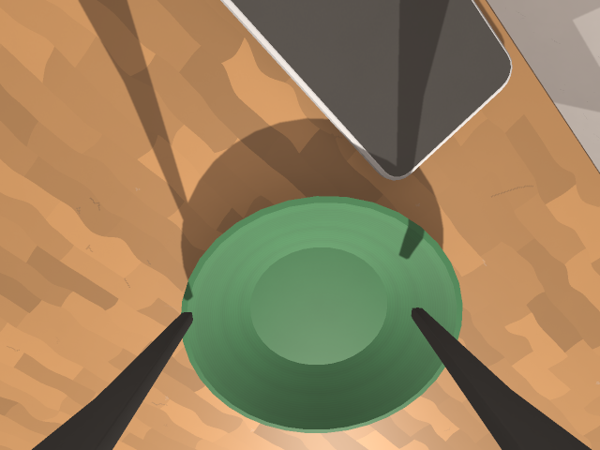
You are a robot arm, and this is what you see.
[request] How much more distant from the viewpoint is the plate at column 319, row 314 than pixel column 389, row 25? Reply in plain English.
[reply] Looks like 4.7 cm.
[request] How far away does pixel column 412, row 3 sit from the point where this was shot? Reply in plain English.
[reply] Somewhere near 10.6 cm.
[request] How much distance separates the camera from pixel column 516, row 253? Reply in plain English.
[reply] That's 14.9 cm.
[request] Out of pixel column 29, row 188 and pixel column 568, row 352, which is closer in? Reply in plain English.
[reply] Pretty sure it's pixel column 29, row 188.
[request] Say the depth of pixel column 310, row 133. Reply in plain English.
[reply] Looks like 12.8 cm.
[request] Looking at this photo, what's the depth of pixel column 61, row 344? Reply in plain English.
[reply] The depth is 16.2 cm.
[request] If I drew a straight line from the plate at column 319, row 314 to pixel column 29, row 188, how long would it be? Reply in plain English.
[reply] The distance is about 17.1 cm.
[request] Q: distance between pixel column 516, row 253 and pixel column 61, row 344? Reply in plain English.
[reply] 28.6 cm
